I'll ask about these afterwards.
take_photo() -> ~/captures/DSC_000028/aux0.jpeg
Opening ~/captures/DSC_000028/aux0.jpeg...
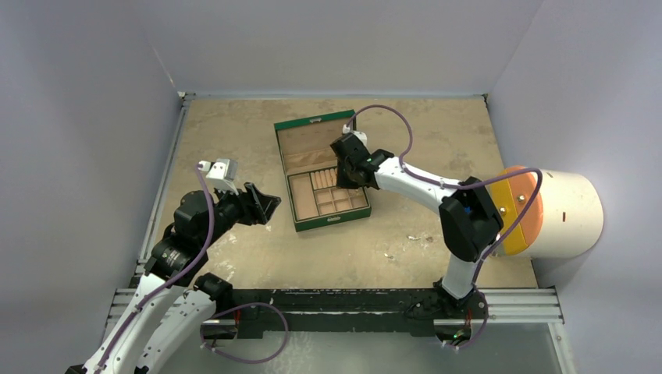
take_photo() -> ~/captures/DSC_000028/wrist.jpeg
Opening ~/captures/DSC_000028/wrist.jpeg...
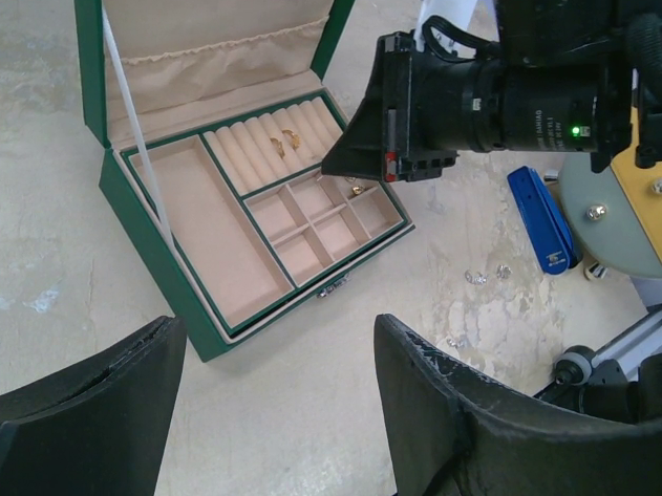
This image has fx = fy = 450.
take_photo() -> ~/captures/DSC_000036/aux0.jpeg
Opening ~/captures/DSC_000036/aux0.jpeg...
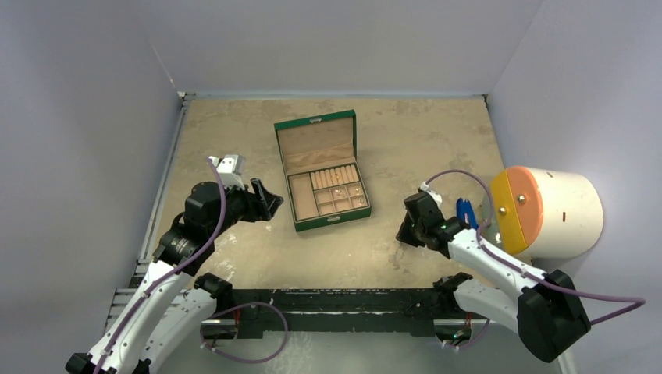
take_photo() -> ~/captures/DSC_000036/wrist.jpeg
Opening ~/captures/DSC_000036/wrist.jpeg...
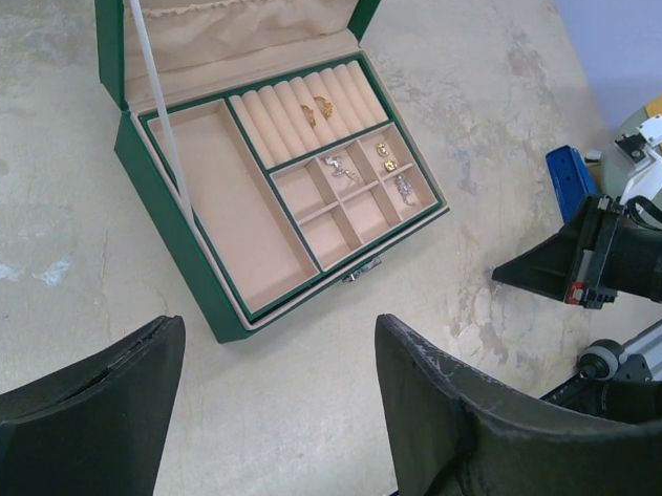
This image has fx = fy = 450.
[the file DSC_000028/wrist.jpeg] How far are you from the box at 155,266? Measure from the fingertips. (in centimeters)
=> The box at 155,266 is located 22.6 cm from the end effector's fingertips.
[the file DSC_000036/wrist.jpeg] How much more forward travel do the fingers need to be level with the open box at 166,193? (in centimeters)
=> The approach-axis offset between the TCP and the open box at 166,193 is 14.7 cm.
